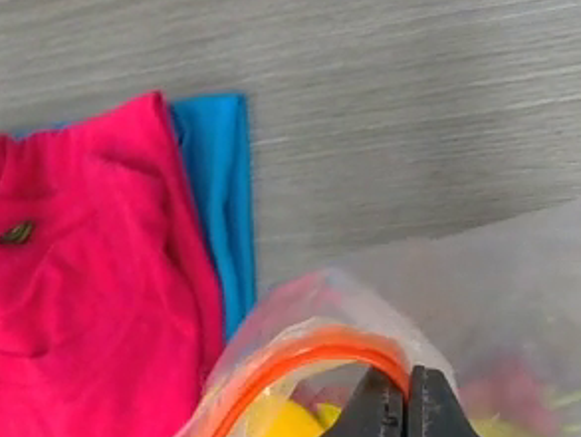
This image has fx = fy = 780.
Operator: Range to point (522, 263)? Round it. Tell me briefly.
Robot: From the viewpoint of this photo, point (522, 263) is 15in away.
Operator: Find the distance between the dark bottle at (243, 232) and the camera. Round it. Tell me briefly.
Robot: I can't find the dark bottle in this picture.
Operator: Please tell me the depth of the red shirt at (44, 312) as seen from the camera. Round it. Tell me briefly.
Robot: The distance between the lens and the red shirt at (44, 312) is 18in.
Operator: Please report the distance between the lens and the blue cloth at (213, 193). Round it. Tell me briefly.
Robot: From where the picture was taken, the blue cloth at (213, 193) is about 17in away.
